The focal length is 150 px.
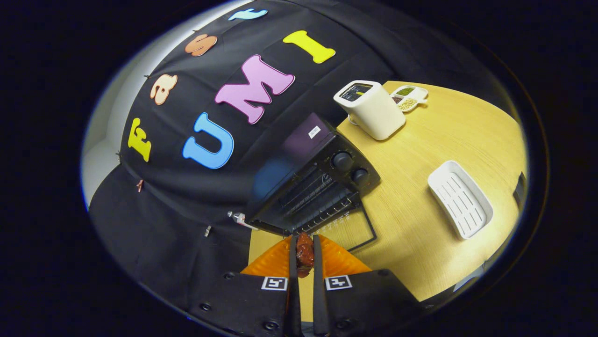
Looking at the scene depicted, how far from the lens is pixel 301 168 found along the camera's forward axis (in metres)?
0.289

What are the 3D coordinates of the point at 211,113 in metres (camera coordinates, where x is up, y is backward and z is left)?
(0.377, -0.650, 0.491)

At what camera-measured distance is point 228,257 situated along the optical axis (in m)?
0.733

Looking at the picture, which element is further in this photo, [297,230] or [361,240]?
[297,230]

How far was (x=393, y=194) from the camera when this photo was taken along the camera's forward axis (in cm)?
30.8

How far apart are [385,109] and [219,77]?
791 millimetres

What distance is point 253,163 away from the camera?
0.838 meters

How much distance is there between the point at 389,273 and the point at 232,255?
3.242 feet

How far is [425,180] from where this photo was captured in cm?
25.2

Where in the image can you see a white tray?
[460,199]

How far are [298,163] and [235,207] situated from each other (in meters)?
0.819

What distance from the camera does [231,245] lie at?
81.0cm

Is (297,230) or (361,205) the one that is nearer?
(361,205)

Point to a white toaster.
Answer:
(371,108)

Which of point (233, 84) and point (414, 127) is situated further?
point (233, 84)

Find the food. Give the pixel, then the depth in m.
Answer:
(304, 253), 0.107 m

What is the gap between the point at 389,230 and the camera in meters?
0.268

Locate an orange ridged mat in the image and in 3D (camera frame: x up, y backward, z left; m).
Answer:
[344,260], at (-0.070, -0.092, -0.029)

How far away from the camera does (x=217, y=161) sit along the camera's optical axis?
0.793 metres

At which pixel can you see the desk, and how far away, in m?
(420, 169), 0.276 m

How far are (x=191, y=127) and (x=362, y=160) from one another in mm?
882

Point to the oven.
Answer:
(312, 178)

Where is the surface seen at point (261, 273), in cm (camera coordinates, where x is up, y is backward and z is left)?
(-7.2, -7.6, 2.7)
